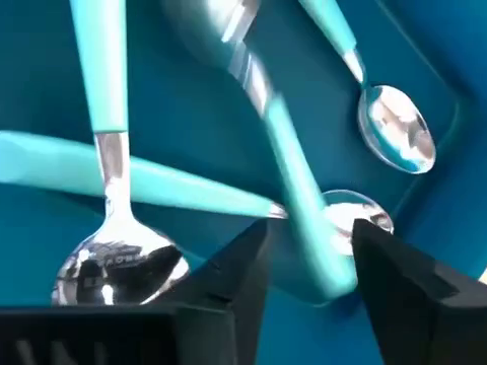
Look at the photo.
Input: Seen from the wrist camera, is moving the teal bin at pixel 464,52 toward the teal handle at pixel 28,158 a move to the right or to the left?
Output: left
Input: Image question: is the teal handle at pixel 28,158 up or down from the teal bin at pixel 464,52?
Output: down
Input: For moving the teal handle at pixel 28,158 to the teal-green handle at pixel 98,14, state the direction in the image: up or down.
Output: up
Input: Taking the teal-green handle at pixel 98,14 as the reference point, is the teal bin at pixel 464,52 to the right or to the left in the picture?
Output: right
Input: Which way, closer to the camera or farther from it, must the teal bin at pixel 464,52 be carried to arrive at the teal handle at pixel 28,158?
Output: closer
